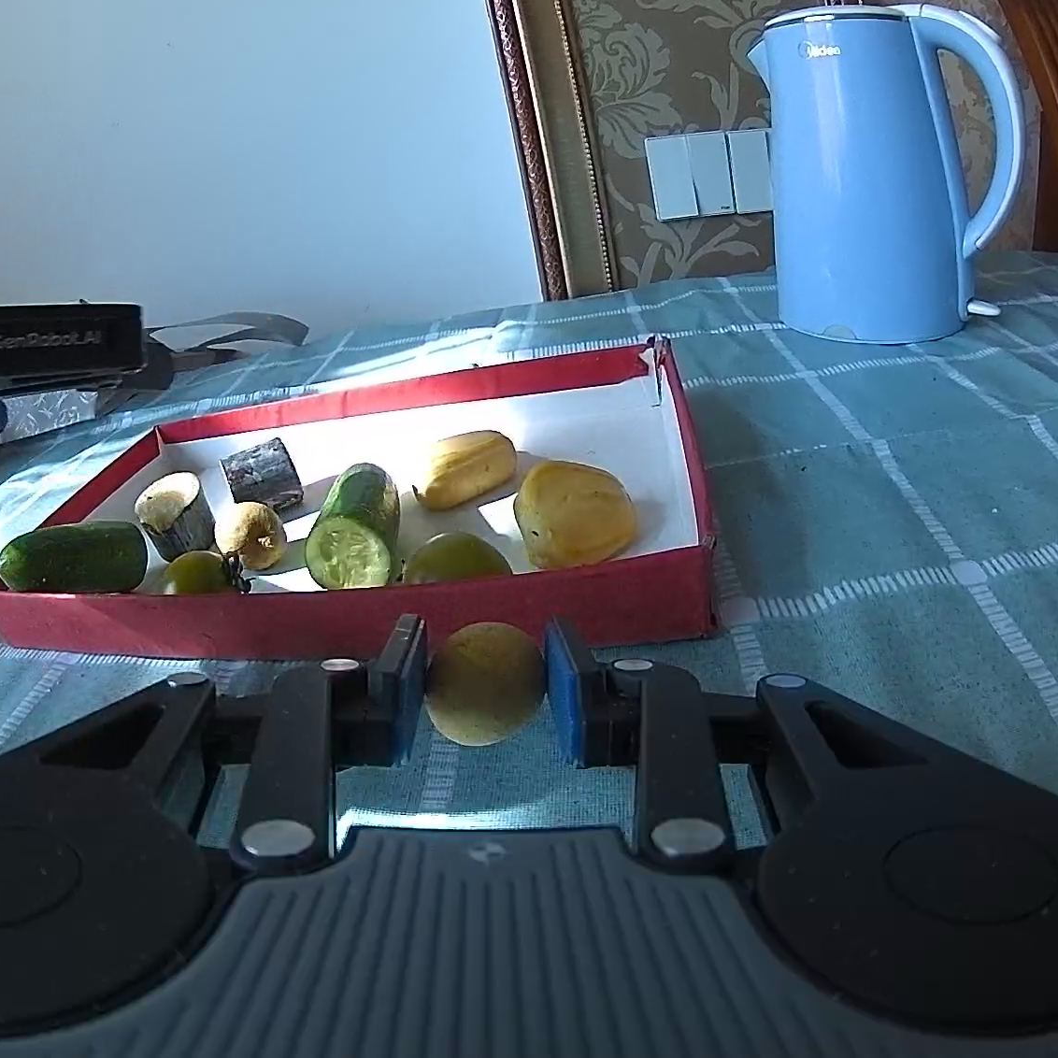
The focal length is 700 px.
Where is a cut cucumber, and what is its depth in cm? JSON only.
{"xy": [352, 541], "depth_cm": 25.9}
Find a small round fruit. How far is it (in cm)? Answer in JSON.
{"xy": [482, 689], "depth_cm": 11.6}
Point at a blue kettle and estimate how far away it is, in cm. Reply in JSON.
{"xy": [877, 233], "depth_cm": 39.2}
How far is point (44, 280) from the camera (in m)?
0.860
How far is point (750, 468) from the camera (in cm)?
29.8
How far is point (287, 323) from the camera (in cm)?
69.5
